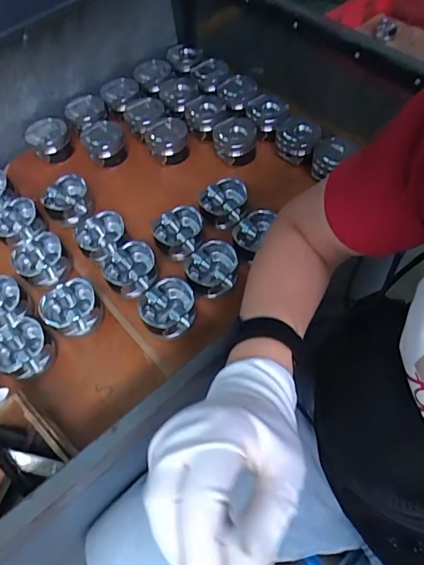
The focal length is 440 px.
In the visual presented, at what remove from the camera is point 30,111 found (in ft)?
2.88

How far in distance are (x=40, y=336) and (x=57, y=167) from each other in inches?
14.58

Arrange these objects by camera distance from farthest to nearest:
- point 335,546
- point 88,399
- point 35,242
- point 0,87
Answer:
1. point 0,87
2. point 35,242
3. point 88,399
4. point 335,546

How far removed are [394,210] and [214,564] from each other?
0.774ft

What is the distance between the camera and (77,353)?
2.277 ft

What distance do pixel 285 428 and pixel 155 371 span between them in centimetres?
40.6

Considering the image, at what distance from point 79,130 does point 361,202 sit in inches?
28.83

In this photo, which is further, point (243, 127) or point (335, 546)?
point (243, 127)

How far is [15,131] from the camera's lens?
0.88 meters

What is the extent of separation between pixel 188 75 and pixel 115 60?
0.567 ft

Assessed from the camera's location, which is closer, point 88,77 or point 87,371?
point 87,371

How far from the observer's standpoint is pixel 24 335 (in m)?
0.67

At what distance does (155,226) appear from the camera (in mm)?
757

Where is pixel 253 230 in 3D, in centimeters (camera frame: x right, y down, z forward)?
(7.0, -8.8, 73.3)

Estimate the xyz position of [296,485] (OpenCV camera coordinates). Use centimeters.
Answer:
(4.8, 11.6, 25.1)

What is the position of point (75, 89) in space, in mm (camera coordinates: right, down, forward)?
(-286, -405, 921)

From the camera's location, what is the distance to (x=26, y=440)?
0.58 meters

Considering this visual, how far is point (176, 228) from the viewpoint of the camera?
2.477 feet

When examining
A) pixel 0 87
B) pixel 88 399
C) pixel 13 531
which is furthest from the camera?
pixel 0 87

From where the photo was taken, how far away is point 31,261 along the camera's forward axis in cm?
74.0

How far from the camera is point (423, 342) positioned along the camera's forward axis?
0.946ft

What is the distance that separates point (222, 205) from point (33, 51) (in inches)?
18.10
